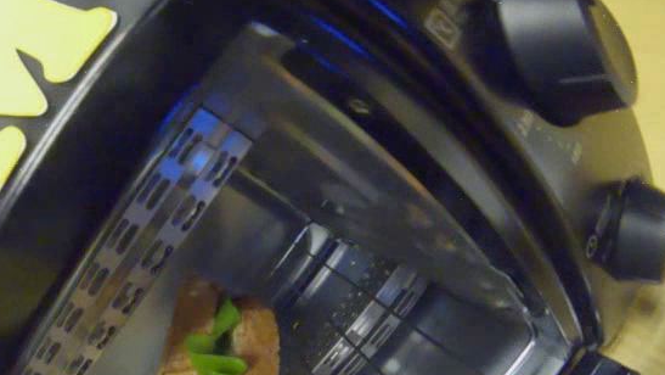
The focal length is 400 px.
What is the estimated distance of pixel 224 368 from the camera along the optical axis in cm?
10.5

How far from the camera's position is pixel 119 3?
452 millimetres

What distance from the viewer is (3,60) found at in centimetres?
39.0

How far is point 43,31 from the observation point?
413 mm
